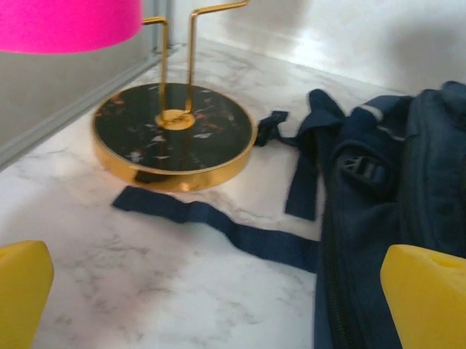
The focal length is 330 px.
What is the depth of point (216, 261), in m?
0.225
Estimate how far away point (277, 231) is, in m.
0.248
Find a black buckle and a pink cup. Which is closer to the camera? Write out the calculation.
Black buckle: pixel (364, 168), depth ≈ 24.1 cm
Pink cup: pixel (19, 5), depth ≈ 11.7 cm
Depths: 11.7 < 24.1
Closer: pink cup
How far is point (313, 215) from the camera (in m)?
0.268
